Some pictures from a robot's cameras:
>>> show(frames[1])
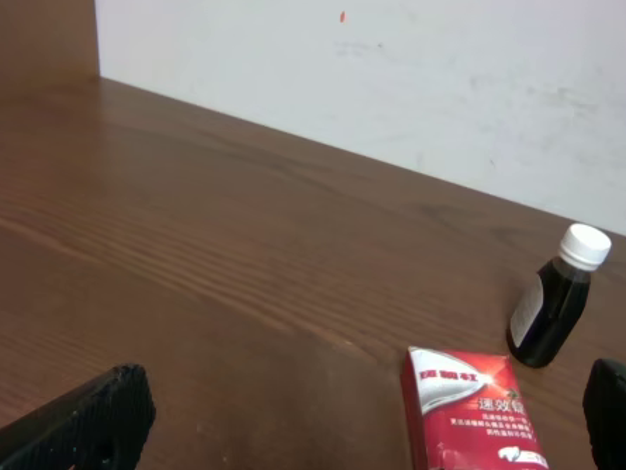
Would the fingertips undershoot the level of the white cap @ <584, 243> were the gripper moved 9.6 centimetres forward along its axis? yes
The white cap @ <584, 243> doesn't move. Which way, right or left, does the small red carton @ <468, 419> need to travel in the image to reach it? right
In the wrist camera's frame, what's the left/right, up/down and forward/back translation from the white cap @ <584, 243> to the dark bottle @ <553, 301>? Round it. left by 1 centimetre, then down by 4 centimetres, then forward by 2 centimetres
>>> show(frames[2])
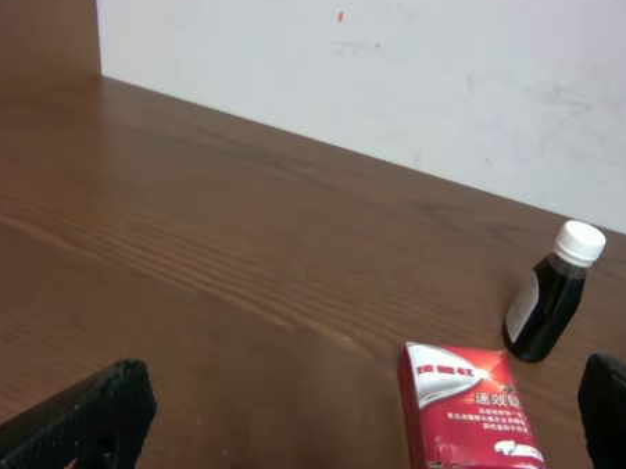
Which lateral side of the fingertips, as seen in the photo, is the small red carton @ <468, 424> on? right
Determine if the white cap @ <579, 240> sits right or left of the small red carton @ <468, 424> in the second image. right
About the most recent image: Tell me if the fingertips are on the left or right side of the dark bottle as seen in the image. left
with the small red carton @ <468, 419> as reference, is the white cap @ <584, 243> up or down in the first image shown up
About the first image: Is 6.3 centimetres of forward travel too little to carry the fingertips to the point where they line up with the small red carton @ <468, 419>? yes
